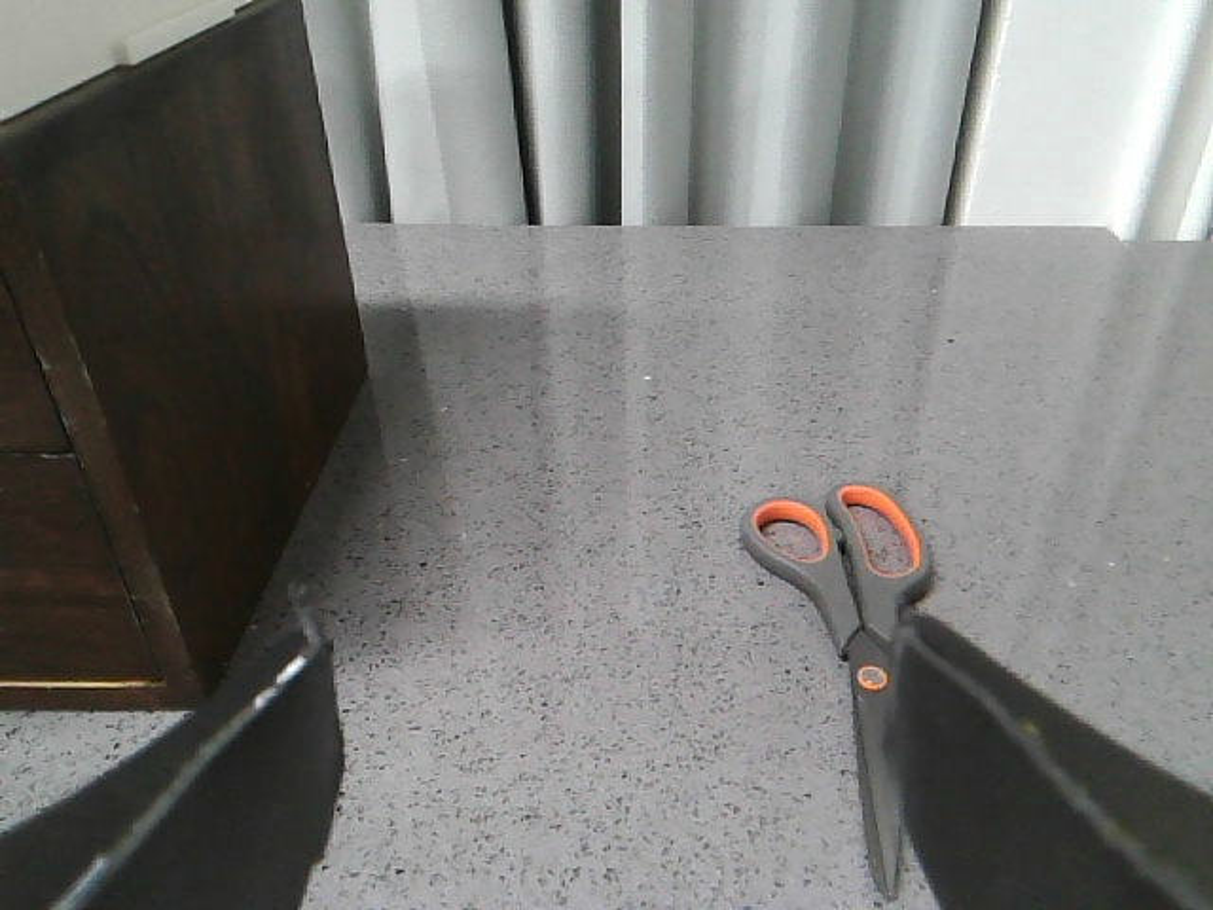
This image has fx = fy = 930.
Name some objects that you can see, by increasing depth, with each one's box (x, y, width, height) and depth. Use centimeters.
dark wooden cabinet: [0, 0, 366, 707]; 31.9 cm
gray scissors: [741, 483, 190, 416]; 37.2 cm
white curtain: [366, 0, 847, 239]; 71.2 cm

